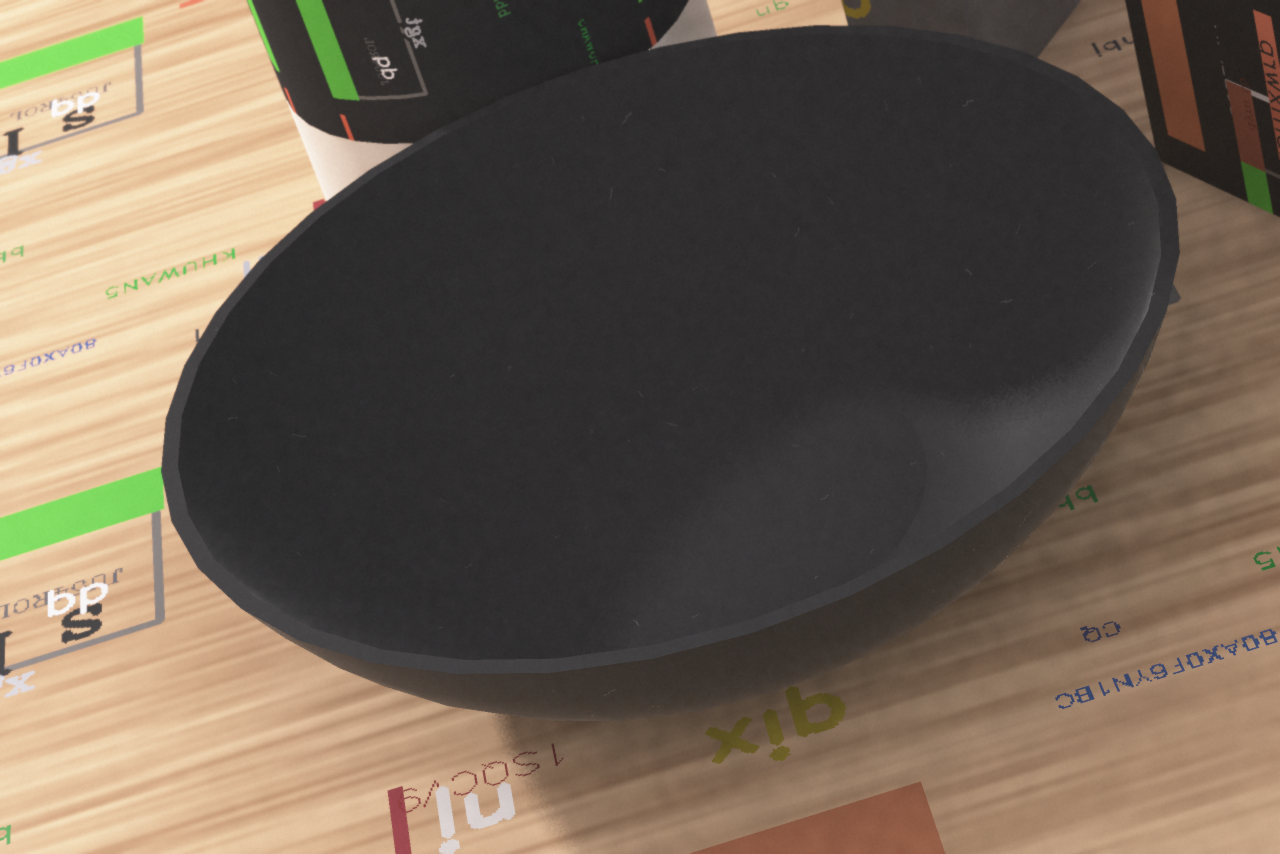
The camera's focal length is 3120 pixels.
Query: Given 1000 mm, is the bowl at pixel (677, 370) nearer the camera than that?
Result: yes
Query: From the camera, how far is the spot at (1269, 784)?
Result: Maybe 466 mm.
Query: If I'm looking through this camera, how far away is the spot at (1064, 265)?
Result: Maybe 543 mm.
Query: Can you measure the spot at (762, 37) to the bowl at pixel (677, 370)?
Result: Estimated: 65 mm.
